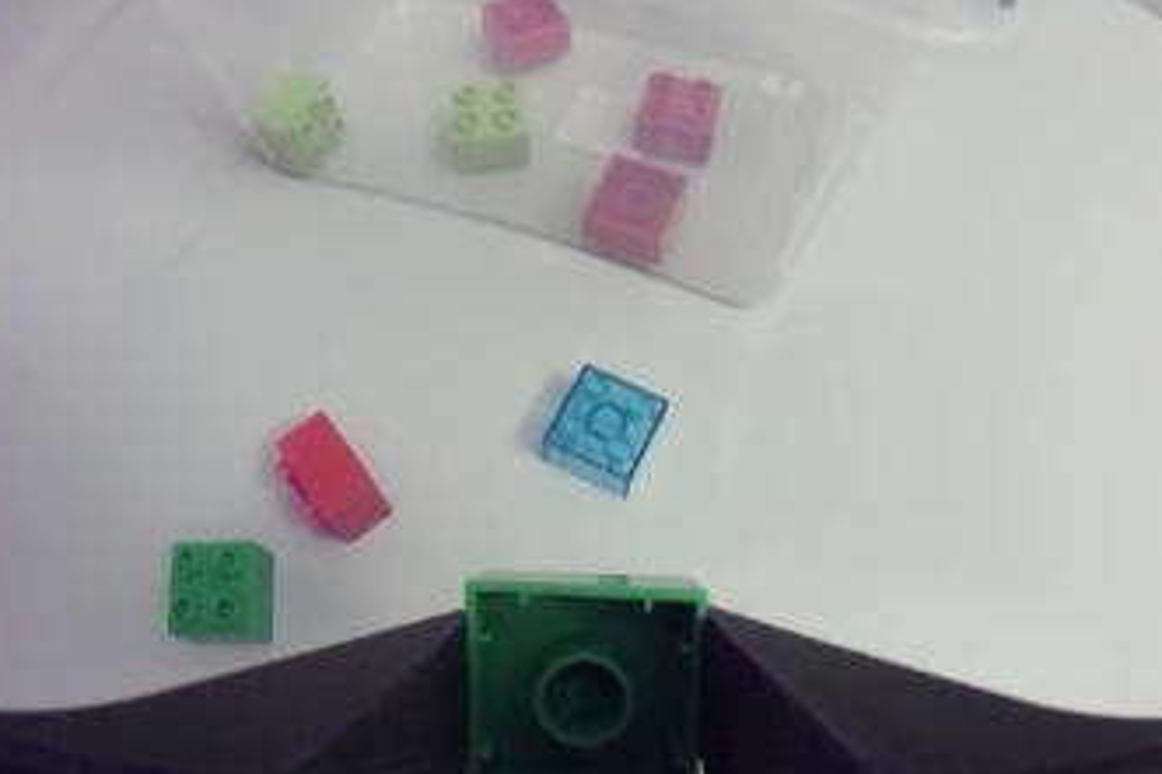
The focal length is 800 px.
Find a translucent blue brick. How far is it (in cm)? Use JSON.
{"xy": [607, 422], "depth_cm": 25.8}
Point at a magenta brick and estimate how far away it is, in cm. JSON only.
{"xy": [677, 120], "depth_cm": 21.1}
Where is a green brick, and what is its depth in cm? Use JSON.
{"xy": [582, 639], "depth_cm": 9.8}
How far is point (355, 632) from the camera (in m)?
0.248
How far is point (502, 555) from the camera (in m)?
0.259
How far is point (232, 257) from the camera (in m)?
0.305
